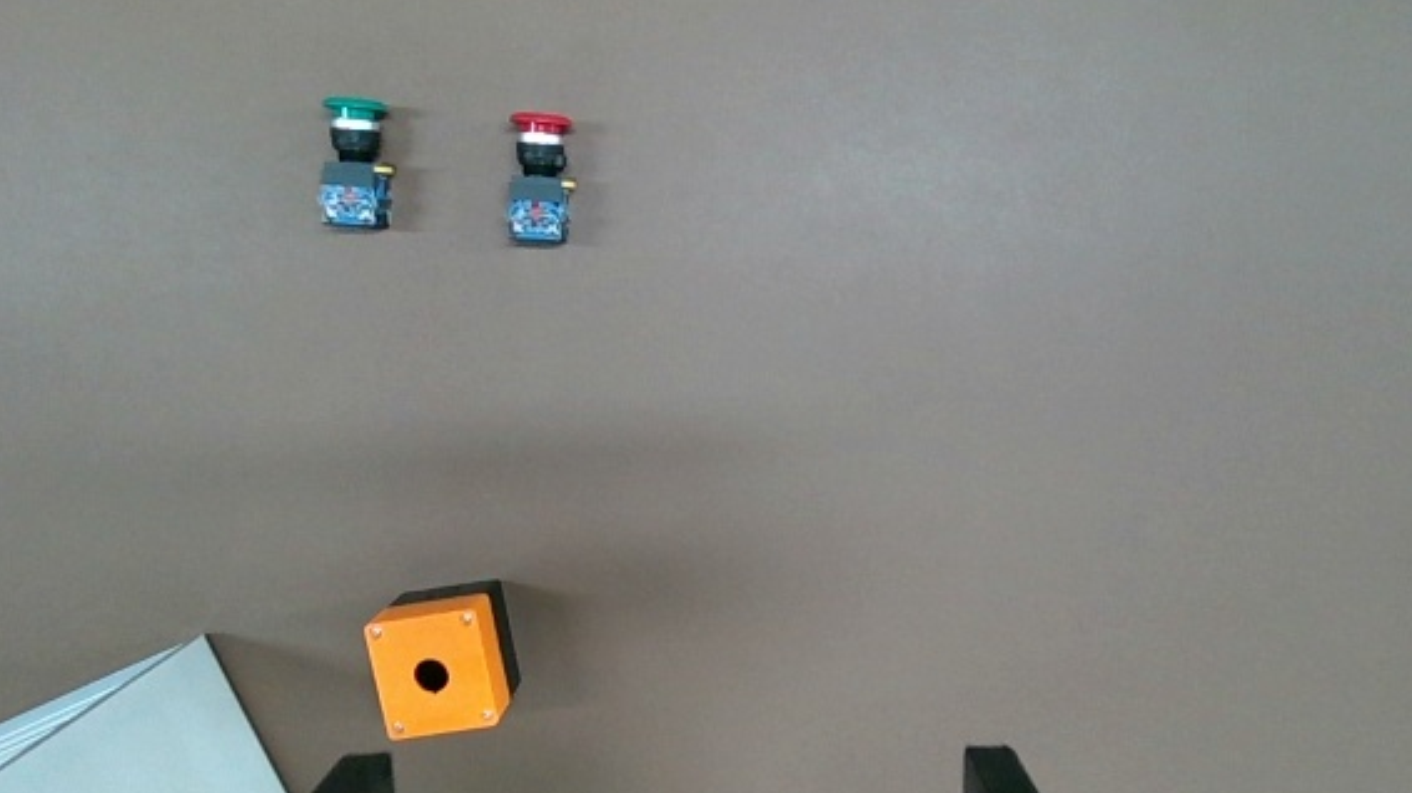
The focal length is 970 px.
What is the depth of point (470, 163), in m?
0.623
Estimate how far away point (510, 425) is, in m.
0.647
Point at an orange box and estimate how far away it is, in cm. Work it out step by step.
Location: (442, 654)
Endpoints: (372, 675), (512, 647)
Apparent span = √((512 - 372)² + (675 - 647)²) = 143 px
Physical span ≈ 8.8 cm
Depth = focal length · physical span / apparent span = 970 · 8.8 / 143 = 59.7 cm
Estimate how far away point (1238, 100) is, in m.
0.608
